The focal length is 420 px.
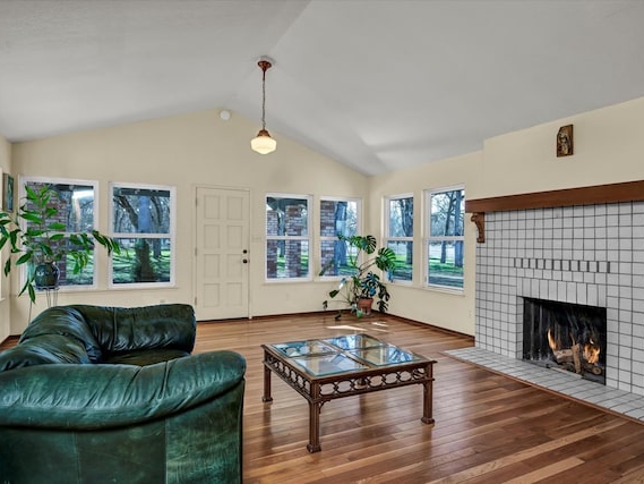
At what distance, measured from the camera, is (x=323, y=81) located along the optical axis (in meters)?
4.56

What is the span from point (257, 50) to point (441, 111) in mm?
2005

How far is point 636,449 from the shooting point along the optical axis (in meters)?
2.40

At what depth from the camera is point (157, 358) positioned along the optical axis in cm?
265

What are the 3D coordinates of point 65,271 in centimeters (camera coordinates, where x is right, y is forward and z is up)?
(-328, 542, -38)

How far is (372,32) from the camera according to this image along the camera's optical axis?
3510 mm

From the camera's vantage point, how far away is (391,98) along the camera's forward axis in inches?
177

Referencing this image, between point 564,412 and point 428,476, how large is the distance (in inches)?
56.0

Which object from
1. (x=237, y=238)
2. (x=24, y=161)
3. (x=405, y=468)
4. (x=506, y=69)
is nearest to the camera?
(x=405, y=468)

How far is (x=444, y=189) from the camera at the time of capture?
5.68 m

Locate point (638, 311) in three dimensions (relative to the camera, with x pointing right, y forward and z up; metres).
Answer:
(2.47, 3.21, -0.54)

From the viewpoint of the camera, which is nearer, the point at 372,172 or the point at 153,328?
the point at 153,328

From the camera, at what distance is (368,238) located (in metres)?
6.75

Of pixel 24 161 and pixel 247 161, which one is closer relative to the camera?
pixel 24 161

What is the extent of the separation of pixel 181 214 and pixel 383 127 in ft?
9.88

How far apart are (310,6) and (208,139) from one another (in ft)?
10.2

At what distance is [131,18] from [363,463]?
3030 mm

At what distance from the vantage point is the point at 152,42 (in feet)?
10.5

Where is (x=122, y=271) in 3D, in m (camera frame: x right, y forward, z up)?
(-2.68, 5.70, -0.40)

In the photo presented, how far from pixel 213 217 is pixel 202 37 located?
309cm

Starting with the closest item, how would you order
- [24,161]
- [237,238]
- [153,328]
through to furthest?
[153,328] < [24,161] < [237,238]

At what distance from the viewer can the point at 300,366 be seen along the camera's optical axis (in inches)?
103
